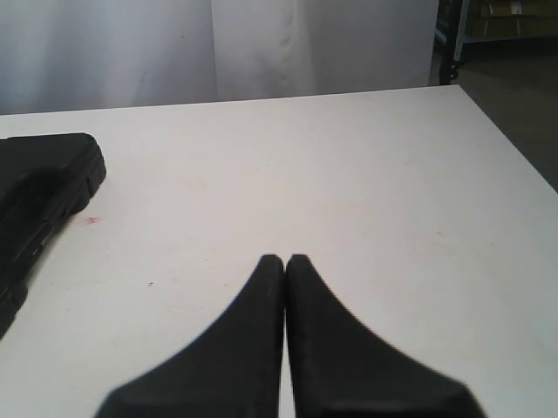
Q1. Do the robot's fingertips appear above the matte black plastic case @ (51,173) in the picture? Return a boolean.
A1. False

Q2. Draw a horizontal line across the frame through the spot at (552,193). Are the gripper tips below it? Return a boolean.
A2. True

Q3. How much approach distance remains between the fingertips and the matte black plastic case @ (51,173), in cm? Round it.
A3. Approximately 31 cm

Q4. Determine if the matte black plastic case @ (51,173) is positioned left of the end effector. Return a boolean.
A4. True

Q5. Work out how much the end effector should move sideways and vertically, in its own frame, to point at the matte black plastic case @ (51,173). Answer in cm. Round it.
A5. 22 cm left and 6 cm down

